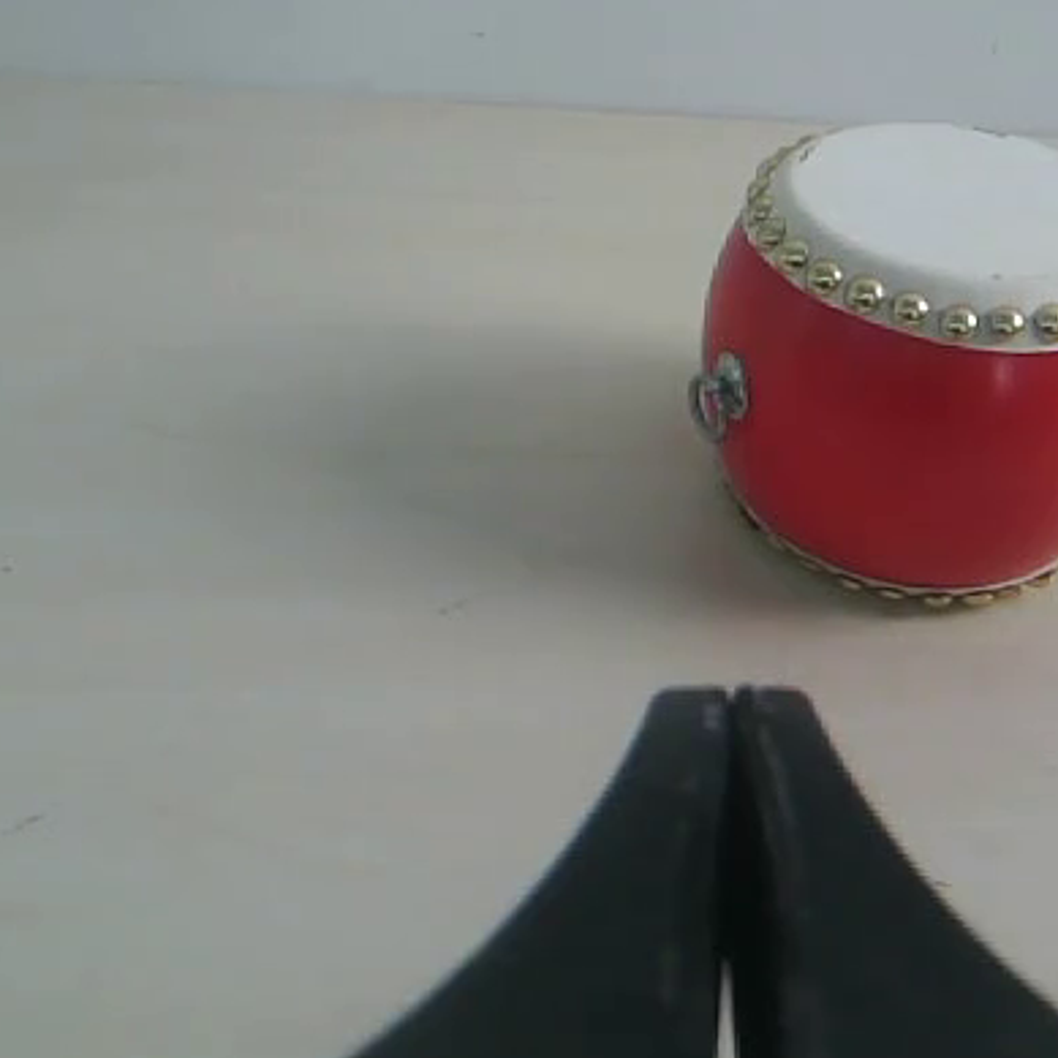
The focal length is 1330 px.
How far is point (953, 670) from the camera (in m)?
0.381
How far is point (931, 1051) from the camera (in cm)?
6.6
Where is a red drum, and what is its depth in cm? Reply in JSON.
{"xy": [931, 393], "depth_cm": 34.5}
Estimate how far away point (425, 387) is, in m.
0.470
